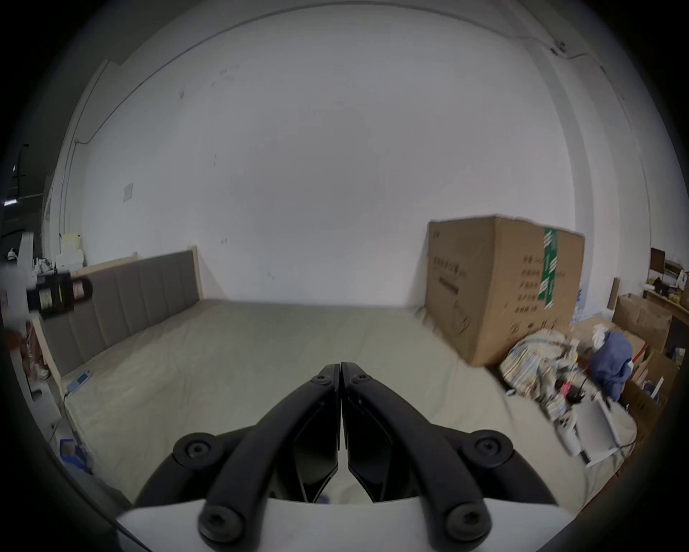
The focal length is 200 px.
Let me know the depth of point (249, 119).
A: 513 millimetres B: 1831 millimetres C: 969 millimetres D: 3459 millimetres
C: 969 millimetres

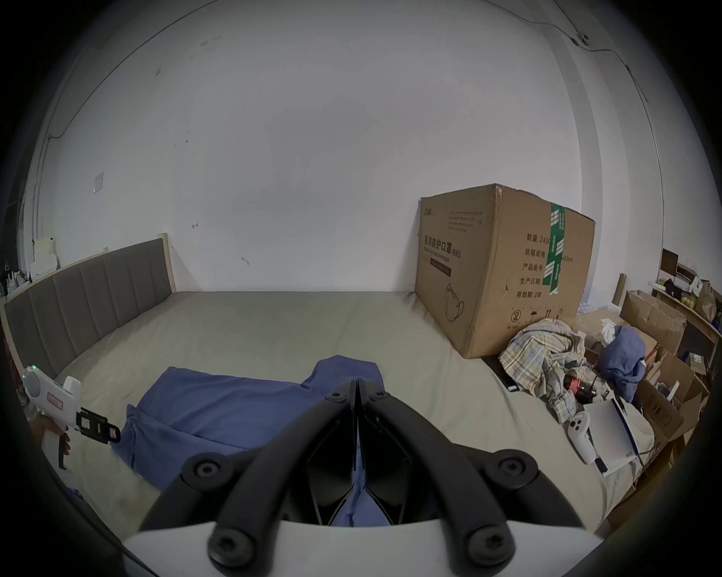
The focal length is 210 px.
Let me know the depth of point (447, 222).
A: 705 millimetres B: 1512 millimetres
A: 705 millimetres

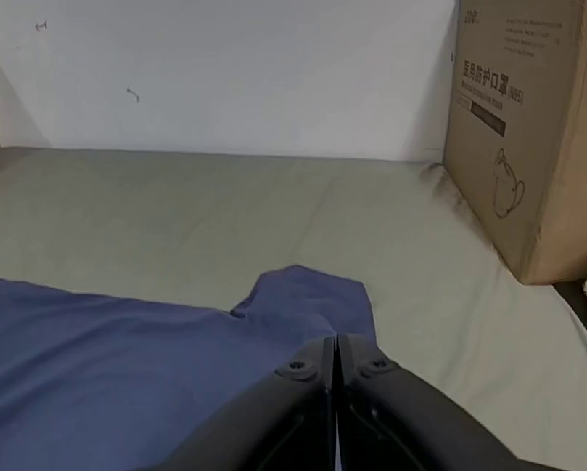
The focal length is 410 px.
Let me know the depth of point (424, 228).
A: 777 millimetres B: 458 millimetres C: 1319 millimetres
A: 777 millimetres

